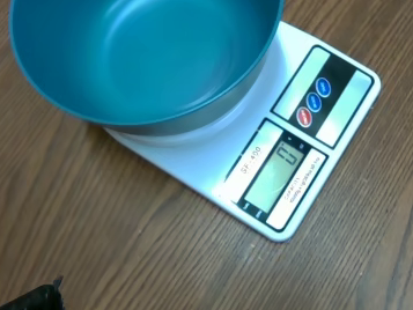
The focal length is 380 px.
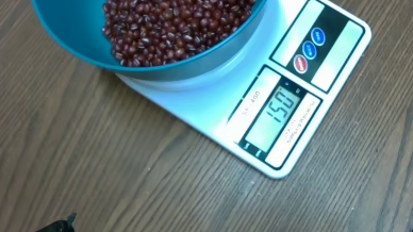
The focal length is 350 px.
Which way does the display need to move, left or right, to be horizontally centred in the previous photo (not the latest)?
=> Left.
